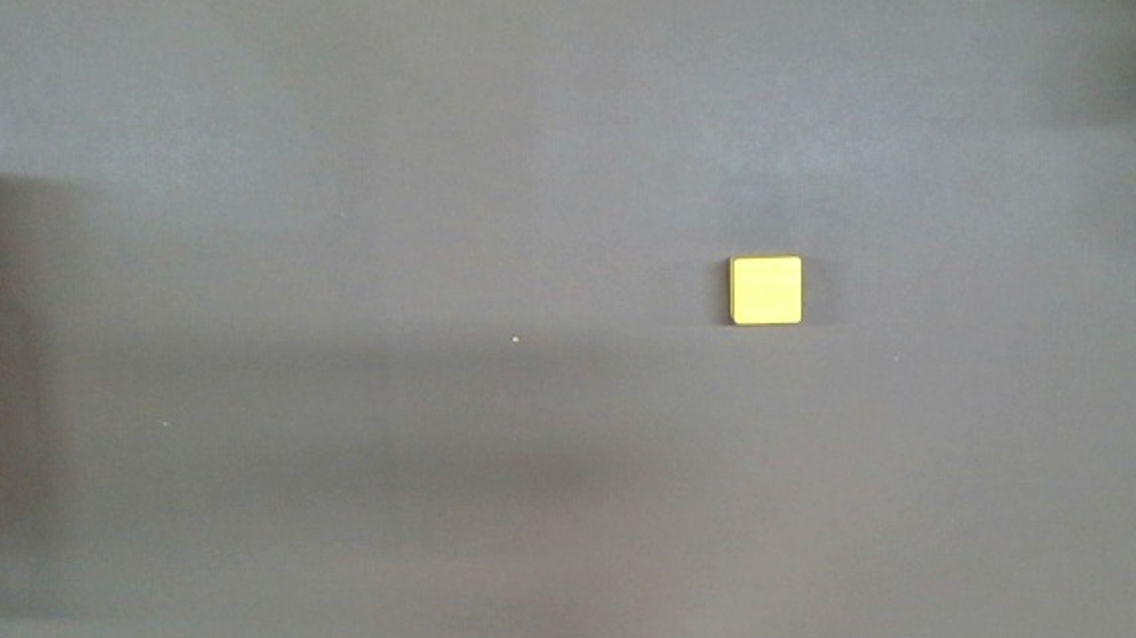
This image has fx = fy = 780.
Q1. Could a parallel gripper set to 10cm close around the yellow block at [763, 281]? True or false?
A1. true

